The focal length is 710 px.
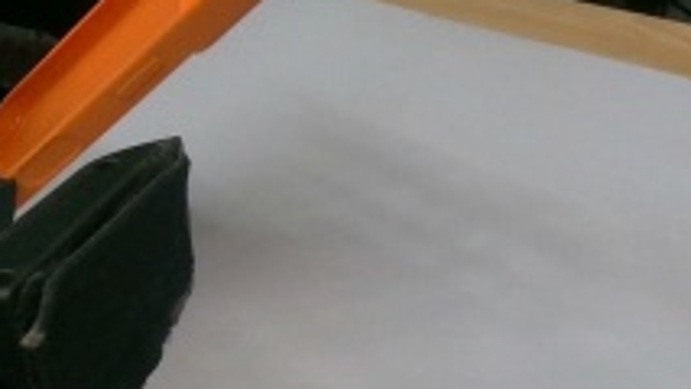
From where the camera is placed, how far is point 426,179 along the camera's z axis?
367 millimetres

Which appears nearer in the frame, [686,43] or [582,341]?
[582,341]

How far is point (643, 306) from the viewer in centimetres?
27.8

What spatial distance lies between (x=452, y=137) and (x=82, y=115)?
21.8 centimetres

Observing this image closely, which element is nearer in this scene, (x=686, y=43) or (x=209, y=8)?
(x=209, y=8)

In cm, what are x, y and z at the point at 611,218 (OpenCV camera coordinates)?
(12.3, 1.1, 31.7)

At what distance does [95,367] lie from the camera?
74 mm

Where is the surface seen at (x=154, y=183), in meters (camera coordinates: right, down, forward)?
(-0.022, -0.002, 0.085)

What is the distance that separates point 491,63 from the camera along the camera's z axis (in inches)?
17.40

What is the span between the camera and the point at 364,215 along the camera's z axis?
0.357m

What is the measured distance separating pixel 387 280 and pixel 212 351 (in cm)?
8.1

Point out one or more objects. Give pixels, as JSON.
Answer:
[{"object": "raised orange case", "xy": [154, 21]}]

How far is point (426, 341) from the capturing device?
290 mm

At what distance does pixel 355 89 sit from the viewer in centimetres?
45.2

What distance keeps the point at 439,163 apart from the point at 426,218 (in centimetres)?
4.3

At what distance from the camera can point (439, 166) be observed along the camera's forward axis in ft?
1.223

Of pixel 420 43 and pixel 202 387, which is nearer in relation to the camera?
pixel 202 387

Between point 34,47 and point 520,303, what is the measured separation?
223 millimetres
